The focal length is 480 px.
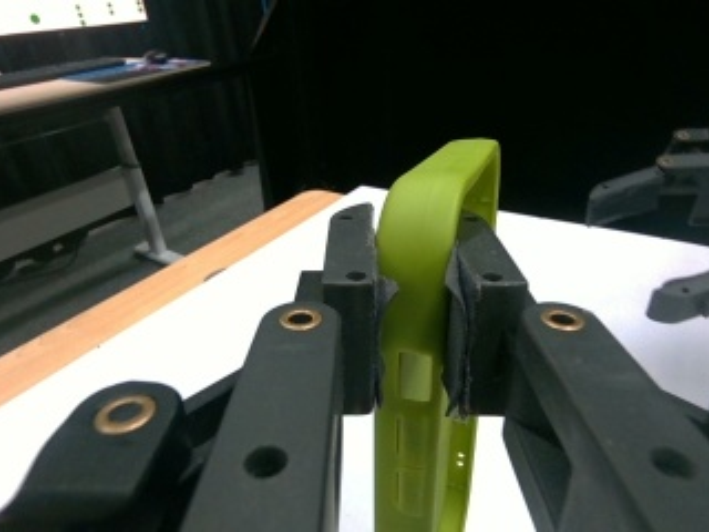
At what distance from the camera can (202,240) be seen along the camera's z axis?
1999 millimetres

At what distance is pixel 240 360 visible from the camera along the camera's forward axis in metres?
0.388

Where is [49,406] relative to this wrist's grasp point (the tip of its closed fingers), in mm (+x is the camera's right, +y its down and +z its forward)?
(-239, 102, 250)

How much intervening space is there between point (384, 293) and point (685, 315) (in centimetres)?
19.0

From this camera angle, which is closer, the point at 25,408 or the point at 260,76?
the point at 25,408

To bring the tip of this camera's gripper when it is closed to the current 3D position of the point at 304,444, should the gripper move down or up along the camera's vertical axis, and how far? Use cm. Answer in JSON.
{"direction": "down", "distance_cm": 1.8}

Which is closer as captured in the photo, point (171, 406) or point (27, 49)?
point (171, 406)

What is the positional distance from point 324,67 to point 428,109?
37.8cm

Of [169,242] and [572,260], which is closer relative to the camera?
[572,260]

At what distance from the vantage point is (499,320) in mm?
83

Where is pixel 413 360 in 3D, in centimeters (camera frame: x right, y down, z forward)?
(1.2, 2.0, 10.0)

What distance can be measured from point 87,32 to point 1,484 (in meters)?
1.749

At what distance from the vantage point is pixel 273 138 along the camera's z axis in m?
1.529

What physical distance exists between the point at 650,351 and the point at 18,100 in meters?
1.291

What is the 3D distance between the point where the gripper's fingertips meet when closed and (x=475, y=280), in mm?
29

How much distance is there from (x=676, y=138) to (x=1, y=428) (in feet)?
1.557

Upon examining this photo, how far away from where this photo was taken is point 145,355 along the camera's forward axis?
0.402 meters

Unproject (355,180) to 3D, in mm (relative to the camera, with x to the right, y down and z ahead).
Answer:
(5, -280, 1585)

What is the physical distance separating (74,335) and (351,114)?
1156 millimetres

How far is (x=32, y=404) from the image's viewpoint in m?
0.365

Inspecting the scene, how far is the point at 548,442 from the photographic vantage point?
76mm

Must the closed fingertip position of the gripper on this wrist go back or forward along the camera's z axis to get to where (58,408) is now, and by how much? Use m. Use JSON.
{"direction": "forward", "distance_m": 0.247}

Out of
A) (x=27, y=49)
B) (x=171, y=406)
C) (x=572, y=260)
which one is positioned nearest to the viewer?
(x=171, y=406)

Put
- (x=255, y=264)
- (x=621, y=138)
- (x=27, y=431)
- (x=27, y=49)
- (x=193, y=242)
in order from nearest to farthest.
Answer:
(x=27, y=431), (x=255, y=264), (x=621, y=138), (x=27, y=49), (x=193, y=242)

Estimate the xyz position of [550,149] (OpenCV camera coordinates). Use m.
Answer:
(0.451, -0.268, 1.088)

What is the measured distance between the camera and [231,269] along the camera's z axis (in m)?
0.514

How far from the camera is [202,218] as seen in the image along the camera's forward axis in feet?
7.219
